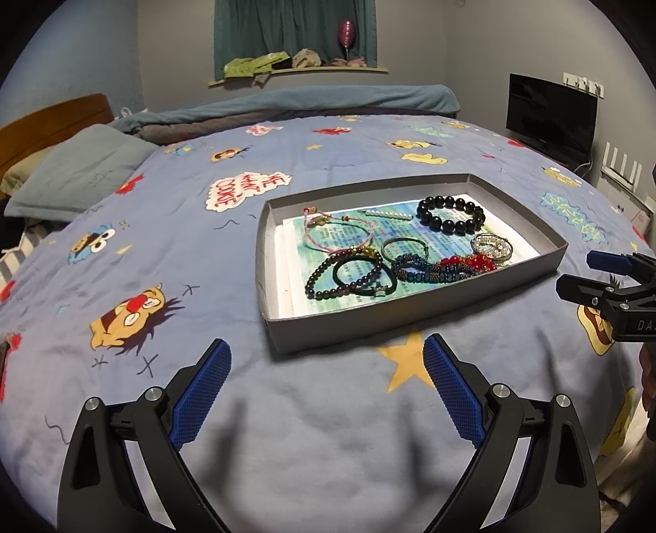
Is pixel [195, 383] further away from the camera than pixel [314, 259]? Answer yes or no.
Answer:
no
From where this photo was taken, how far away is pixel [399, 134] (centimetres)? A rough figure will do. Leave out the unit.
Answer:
67
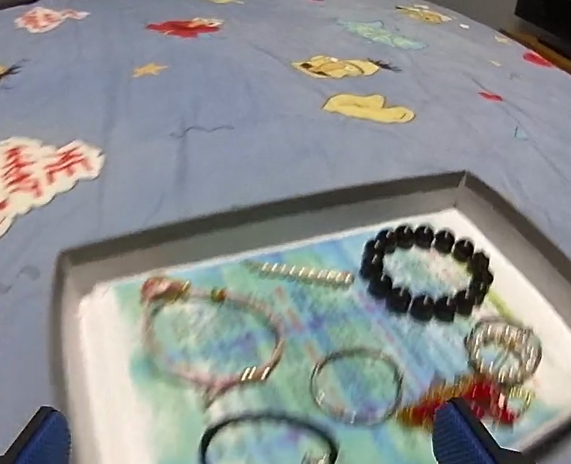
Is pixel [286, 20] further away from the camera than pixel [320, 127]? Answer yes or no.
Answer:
yes
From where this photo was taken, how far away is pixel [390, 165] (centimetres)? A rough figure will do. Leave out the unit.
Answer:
40
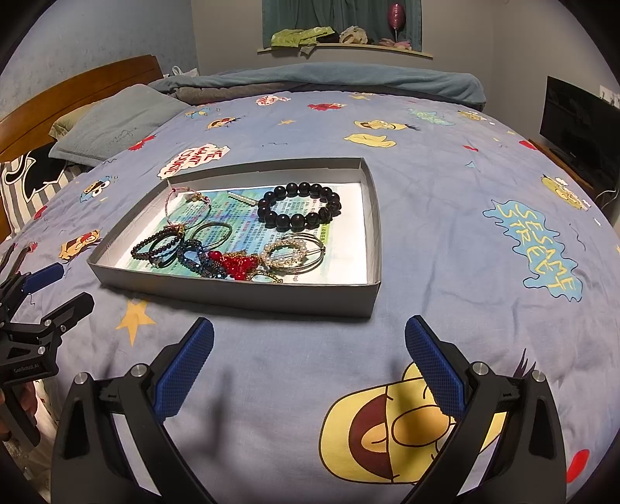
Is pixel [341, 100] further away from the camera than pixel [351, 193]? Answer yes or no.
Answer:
yes
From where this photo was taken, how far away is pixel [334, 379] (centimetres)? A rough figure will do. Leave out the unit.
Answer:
13
